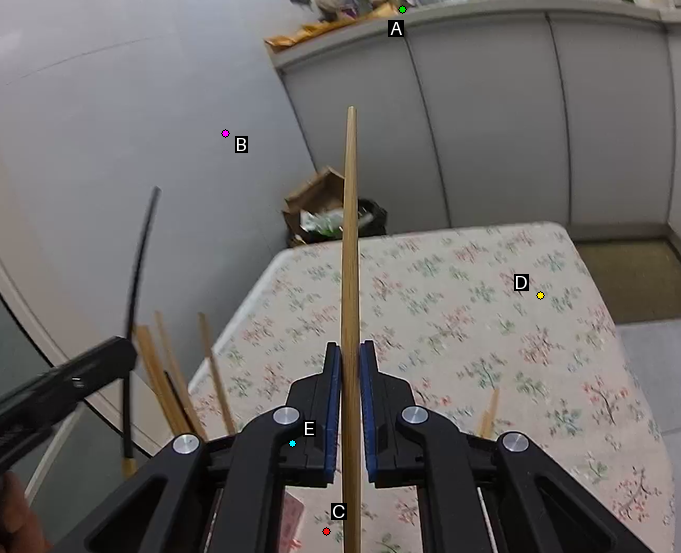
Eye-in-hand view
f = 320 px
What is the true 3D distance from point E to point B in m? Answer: 0.770 m
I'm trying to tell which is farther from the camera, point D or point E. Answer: Point D
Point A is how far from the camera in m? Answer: 1.015 m
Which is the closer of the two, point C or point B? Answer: Point C
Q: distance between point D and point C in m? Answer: 0.383 m
